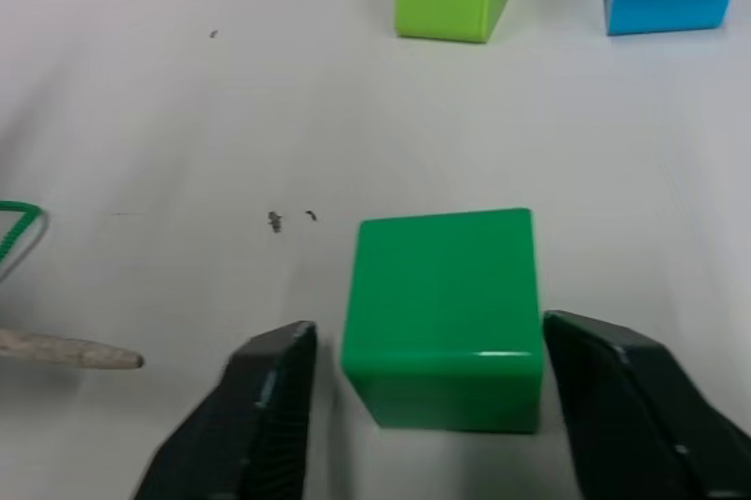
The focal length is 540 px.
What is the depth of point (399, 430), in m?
0.099
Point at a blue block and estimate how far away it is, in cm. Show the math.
Location: (642, 0)
Opposite edges: (604, 4), (728, 4)
Size in pixels = 728 − 604 = 124 px
Real size ≈ 3.2 cm
Depth = focal length × real size ÷ size in pixels = 540 × 3.2 ÷ 124 = 13.9 cm
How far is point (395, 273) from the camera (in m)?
0.092
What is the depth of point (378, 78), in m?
0.162
